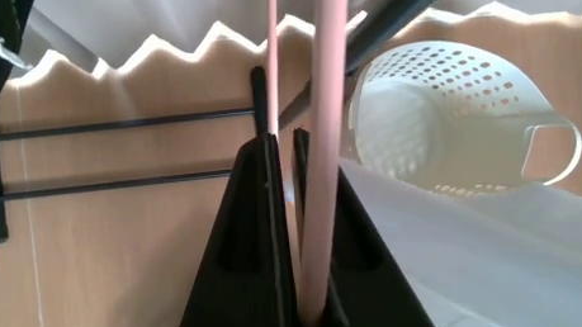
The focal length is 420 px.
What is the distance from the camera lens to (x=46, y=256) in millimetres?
1082

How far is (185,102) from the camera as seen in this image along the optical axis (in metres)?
1.162

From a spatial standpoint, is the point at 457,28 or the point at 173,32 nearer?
the point at 173,32

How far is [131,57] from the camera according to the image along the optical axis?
114.2 centimetres

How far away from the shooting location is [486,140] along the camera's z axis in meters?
1.088

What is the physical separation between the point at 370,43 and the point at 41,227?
3.685 feet

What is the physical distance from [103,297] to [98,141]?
1.419ft

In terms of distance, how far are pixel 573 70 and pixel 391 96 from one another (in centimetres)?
61.4

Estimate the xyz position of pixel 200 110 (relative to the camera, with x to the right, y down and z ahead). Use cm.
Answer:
(-25.8, -14.9, 116.6)

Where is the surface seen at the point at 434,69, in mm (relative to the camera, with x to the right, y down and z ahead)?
(356, -238, 1088)

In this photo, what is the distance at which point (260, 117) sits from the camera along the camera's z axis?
1.160m

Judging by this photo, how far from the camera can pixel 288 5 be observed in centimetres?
106.8

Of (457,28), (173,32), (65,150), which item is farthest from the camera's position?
(457,28)

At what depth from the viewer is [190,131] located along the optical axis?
115.8cm

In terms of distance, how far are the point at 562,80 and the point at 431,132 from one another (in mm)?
463

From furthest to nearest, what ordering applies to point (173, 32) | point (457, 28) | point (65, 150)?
point (457, 28) > point (65, 150) > point (173, 32)

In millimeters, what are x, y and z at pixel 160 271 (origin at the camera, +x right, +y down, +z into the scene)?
(-364, 301, 1125)

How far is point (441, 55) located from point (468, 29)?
39.9cm

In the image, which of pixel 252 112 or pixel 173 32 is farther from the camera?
pixel 252 112

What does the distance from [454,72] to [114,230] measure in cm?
98.1

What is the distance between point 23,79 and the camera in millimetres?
1090

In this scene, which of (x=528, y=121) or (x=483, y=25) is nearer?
(x=528, y=121)

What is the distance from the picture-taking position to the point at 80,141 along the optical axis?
1108mm
